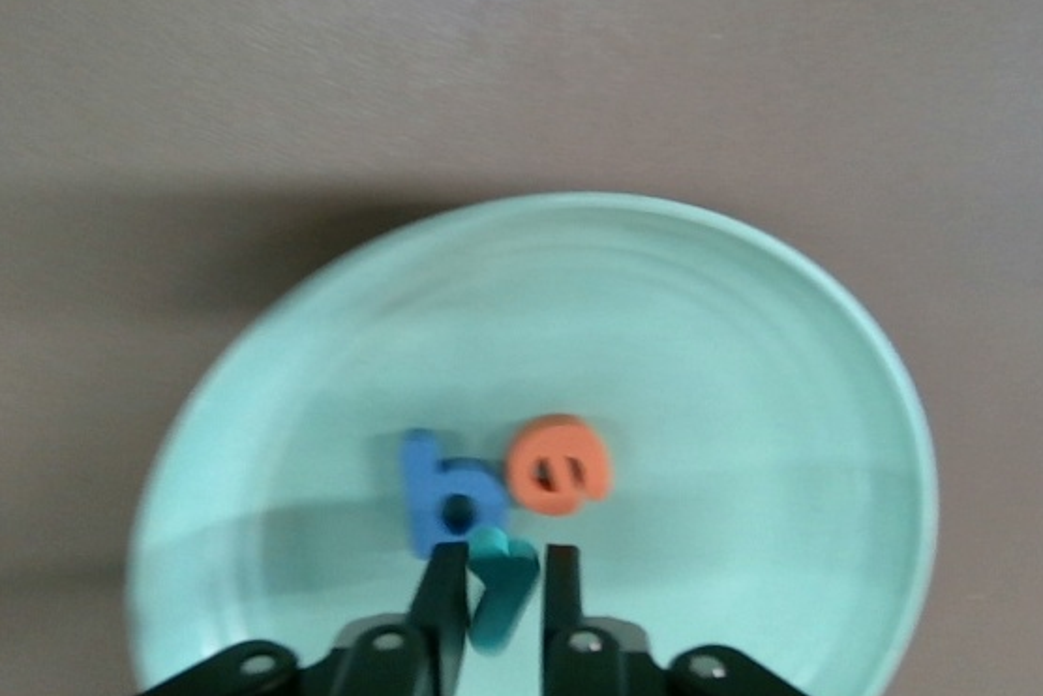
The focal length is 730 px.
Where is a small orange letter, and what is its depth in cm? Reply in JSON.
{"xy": [558, 460], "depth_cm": 18.3}
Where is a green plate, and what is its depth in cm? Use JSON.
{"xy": [766, 526], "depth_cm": 20.4}
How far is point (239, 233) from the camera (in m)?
0.169
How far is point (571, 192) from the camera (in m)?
0.179
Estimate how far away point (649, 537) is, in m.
0.200
